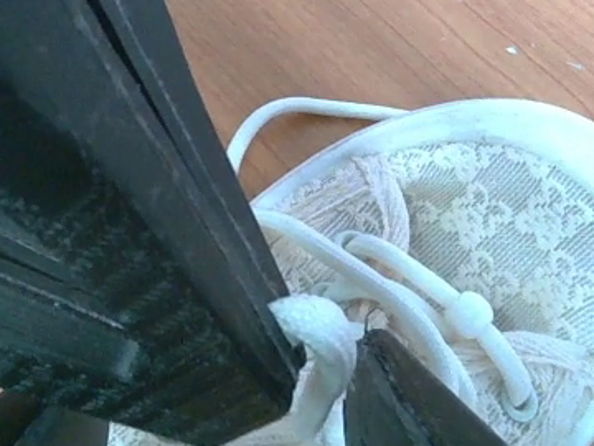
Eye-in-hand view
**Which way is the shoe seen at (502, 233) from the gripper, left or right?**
right

